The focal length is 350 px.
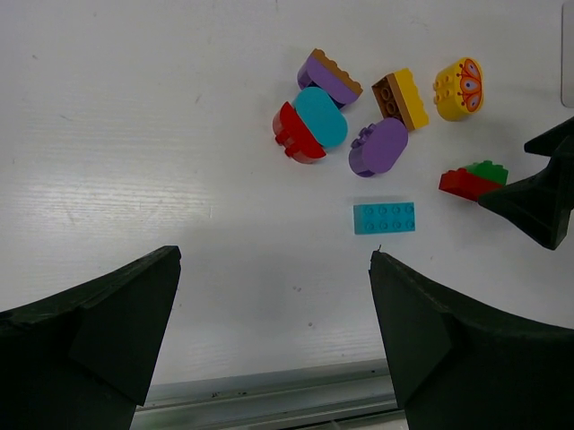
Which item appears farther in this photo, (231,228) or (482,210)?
(482,210)

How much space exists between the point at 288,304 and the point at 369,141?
18.3 cm

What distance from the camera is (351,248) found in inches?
14.87

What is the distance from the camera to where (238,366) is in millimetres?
344

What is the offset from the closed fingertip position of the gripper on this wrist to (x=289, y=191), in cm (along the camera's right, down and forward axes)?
(0.8, -4.4, 21.1)

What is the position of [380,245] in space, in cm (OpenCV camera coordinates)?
(10.3, 3.0, 38.7)

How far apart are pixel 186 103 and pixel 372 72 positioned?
0.676 ft

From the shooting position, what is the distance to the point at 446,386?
3.06 inches

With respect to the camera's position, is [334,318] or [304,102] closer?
[304,102]

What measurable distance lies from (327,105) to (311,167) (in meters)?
0.064

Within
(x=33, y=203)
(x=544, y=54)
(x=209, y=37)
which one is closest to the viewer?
(x=33, y=203)

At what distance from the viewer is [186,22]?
13.27 inches

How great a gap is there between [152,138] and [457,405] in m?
0.321

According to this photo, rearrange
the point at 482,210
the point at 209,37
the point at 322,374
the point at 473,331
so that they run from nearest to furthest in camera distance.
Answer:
the point at 473,331
the point at 209,37
the point at 322,374
the point at 482,210

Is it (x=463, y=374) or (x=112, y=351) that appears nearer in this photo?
(x=463, y=374)

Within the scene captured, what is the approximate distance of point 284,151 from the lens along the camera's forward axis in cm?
35.9

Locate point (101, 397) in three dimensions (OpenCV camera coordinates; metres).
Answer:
(-0.048, 0.046, 0.090)

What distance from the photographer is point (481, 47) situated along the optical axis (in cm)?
43.1

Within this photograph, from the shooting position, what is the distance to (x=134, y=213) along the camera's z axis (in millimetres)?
321

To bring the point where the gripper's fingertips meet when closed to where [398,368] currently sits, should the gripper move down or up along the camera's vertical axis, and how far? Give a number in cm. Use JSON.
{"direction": "down", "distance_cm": 3.1}

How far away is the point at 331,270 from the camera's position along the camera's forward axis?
371 millimetres

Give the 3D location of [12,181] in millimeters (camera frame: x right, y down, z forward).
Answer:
(-233, -31, 296)

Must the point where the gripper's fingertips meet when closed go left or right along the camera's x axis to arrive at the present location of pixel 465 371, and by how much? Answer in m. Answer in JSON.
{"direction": "right", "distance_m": 0.042}

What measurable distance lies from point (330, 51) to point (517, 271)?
1.155ft

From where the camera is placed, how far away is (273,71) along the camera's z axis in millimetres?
359

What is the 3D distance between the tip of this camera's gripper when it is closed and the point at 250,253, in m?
0.202

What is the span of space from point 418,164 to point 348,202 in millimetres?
99
